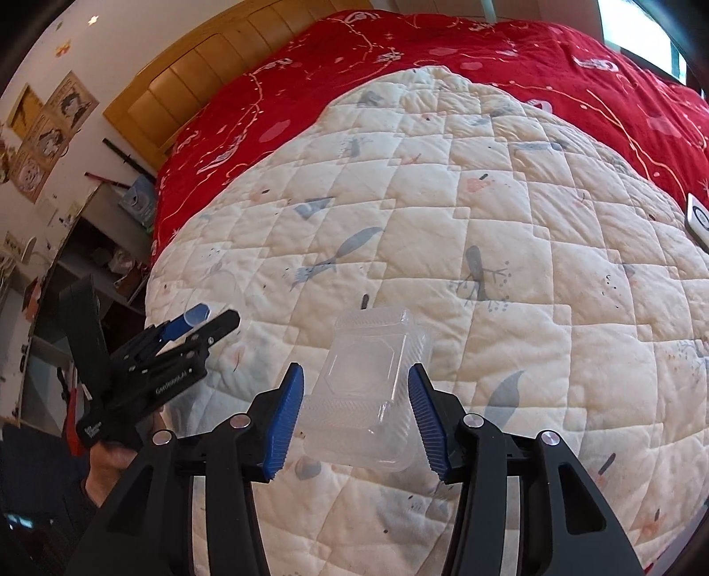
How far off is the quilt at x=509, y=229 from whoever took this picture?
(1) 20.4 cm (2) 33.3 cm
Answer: 1
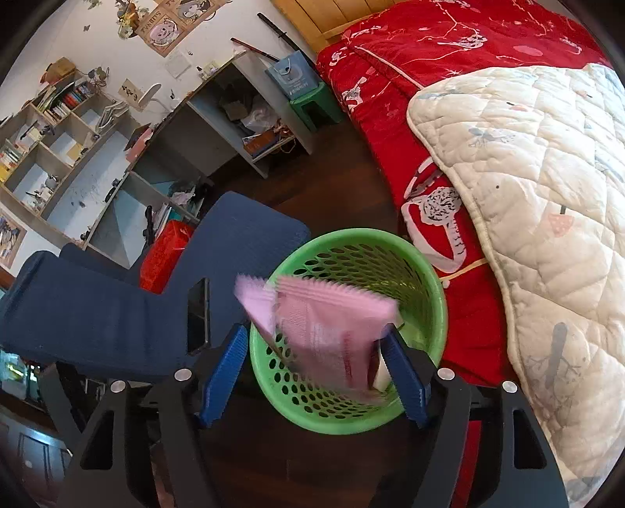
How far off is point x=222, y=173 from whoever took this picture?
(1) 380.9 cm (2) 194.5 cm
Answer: 2
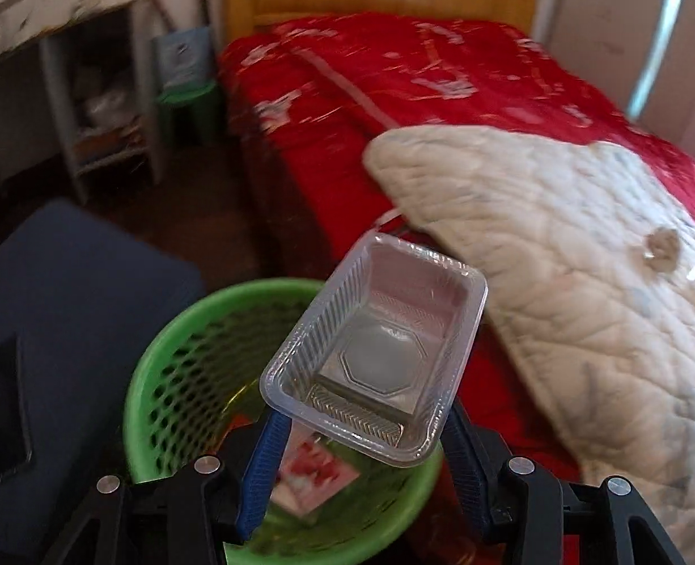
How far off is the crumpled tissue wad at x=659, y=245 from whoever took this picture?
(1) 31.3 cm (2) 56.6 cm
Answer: 1
